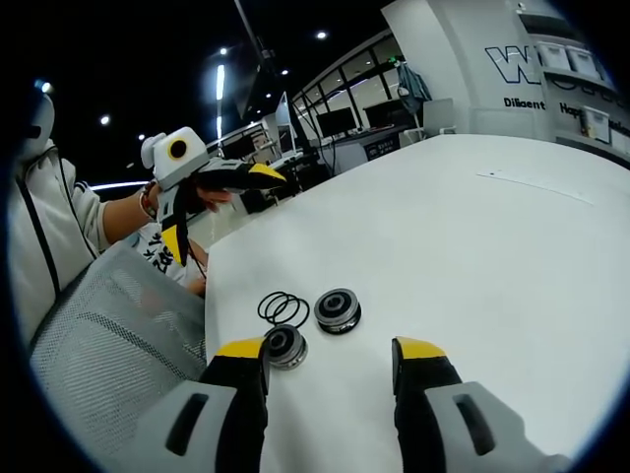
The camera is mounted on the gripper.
The distance from the camera to the spot at pixel column 217, row 114 is 3551 mm.
The distance from the camera to the spot at pixel column 196, row 296 is 315 mm.
The distance from the camera to the spot at pixel column 336, row 376 is 139 mm.
The distance from the camera to the spot at pixel column 450, row 96 is 1500 mm.
The distance from the camera to the spot at pixel column 177, row 160 is 197 mm.
The distance from the camera to the spot at pixel column 298, row 229 is 414 mm.
